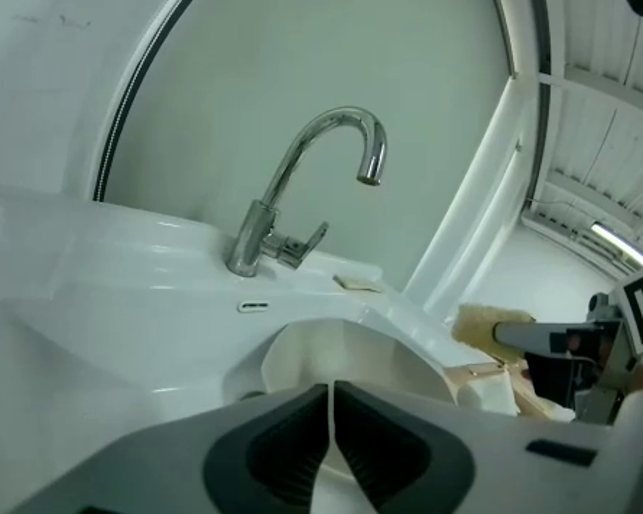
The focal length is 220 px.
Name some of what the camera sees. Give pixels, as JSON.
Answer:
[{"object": "ceiling strip lights", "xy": [626, 247]}]

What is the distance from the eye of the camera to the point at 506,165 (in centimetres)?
125.3

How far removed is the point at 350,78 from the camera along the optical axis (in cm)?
49.2

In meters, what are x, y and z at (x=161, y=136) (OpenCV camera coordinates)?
(-0.286, -0.220, 0.321)

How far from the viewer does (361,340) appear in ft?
1.371

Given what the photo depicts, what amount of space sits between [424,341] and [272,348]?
1.096 ft

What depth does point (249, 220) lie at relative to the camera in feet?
0.961

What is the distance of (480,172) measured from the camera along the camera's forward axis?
126.8 centimetres

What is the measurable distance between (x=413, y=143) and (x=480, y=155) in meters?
0.928

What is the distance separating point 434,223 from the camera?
1285 millimetres

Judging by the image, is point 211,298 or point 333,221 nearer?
point 211,298

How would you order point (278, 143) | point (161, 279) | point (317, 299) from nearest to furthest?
point (161, 279) < point (317, 299) < point (278, 143)

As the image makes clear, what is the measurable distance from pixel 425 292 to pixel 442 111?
113.5 cm

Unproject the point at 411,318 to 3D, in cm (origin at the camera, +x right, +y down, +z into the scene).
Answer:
(23.5, 15.9, 53.0)

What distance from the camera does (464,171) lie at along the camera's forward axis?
125.9 centimetres

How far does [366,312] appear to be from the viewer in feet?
1.596

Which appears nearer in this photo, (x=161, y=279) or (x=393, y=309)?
(x=161, y=279)

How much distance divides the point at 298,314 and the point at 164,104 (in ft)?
1.445
